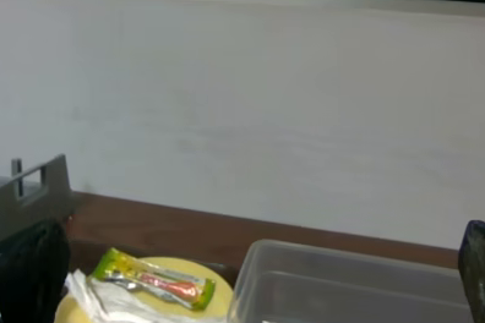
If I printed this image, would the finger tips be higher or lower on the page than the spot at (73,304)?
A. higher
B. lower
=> A
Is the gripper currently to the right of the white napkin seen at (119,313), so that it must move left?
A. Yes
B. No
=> A
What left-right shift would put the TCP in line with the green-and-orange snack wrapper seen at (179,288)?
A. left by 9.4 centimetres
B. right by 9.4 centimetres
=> A
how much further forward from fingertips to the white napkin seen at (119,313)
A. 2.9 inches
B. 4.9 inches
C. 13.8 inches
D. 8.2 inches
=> D
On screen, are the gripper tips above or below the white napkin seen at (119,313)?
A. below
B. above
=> B
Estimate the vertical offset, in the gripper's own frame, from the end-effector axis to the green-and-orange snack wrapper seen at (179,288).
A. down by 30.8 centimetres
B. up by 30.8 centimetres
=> A
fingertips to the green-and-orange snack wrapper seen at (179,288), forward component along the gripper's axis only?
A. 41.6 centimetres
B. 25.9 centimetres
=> B
